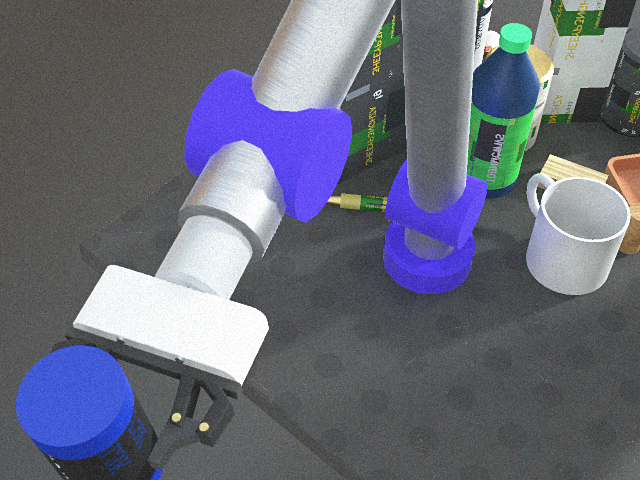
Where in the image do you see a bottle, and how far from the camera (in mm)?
(502, 111), 942 mm

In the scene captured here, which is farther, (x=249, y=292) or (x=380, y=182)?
(x=380, y=182)

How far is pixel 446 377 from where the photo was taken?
2.920 feet

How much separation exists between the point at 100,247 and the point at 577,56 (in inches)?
21.92

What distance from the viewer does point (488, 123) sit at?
0.96 metres

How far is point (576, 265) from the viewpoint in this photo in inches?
36.21

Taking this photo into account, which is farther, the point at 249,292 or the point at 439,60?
the point at 249,292

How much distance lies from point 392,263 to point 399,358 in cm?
9.9

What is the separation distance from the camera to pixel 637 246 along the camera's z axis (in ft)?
3.22

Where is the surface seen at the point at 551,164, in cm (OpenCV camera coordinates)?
(25.6, -8.3, 104.5)

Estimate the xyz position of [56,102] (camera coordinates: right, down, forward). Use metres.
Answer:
(-0.571, -0.298, 2.051)

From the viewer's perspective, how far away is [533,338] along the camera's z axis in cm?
92.0

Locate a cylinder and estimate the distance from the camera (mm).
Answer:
(632, 232), 966 mm

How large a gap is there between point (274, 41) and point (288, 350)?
42.4 centimetres

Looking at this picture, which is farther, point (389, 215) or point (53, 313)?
point (53, 313)

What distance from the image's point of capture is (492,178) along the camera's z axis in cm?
101.4

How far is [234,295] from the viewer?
948 mm

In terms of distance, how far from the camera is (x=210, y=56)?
7.084 feet

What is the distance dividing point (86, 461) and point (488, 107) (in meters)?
0.64
